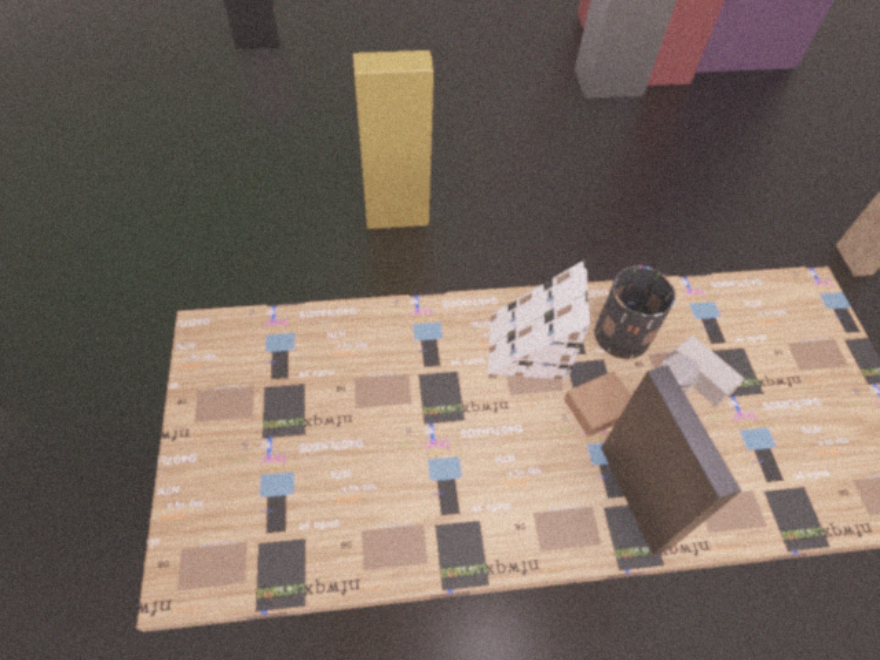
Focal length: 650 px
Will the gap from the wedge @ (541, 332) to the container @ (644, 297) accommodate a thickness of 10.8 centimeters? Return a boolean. false
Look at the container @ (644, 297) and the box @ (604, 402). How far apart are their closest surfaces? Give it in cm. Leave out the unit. 4.6
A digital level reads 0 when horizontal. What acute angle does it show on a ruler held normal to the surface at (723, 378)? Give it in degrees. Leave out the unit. 89
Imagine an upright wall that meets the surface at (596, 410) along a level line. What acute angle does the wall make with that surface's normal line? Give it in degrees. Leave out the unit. 0
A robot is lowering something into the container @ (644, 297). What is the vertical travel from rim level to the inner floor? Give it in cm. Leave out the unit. 12.4
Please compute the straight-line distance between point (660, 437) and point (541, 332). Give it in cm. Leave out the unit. 26.4
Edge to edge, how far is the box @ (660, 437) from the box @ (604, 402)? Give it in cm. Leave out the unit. 2.3
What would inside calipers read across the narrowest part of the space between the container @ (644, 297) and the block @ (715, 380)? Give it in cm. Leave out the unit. 3.6
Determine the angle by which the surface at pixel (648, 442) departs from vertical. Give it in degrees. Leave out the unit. 0
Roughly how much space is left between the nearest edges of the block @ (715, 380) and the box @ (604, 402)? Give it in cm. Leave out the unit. 10.4
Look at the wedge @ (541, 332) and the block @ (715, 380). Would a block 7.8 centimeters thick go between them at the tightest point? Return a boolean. true
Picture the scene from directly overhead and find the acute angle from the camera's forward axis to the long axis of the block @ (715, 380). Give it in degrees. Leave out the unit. 42
